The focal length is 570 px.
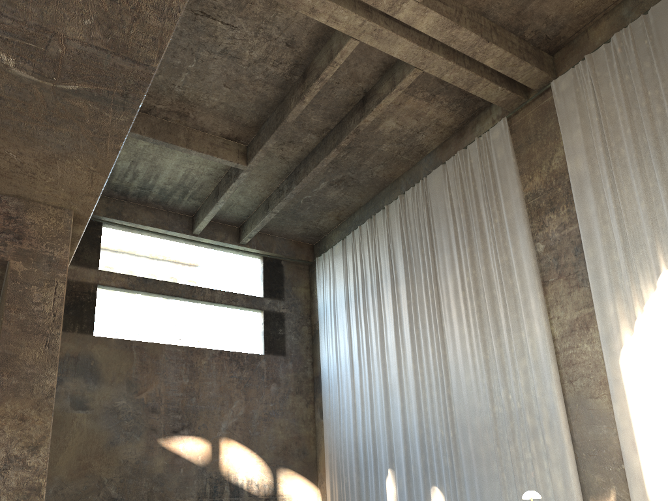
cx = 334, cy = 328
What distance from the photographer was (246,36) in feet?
33.8

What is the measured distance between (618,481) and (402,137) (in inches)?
338

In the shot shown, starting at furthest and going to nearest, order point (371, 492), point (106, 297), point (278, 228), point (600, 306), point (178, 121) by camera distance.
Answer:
1. point (106, 297)
2. point (278, 228)
3. point (371, 492)
4. point (178, 121)
5. point (600, 306)

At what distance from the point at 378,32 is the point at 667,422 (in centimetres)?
768

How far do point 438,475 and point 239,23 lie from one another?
9.50 m

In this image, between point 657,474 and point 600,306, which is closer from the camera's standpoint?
point 657,474

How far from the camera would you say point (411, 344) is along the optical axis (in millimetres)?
13349

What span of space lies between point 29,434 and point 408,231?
1092cm

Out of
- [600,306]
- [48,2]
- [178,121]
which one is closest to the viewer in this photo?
[48,2]

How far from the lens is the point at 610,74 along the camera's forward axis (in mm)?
9772

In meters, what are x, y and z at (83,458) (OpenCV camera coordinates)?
(-5.82, 3.02, 13.31)

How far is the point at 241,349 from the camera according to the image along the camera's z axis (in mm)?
42855

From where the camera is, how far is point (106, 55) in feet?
11.5

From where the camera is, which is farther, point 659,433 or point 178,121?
point 178,121

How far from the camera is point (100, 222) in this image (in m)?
15.1

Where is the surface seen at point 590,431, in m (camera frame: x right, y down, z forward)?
(4.24, 1.71, 9.47)

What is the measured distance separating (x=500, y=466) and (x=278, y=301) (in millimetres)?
8968

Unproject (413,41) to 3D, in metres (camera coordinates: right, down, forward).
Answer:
(1.39, -4.98, 9.96)

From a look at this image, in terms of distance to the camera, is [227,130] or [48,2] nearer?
[48,2]

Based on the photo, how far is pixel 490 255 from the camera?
38.1 feet

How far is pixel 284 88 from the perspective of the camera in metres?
11.6

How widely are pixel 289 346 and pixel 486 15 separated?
33.4 ft

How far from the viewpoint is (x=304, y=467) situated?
16332 millimetres
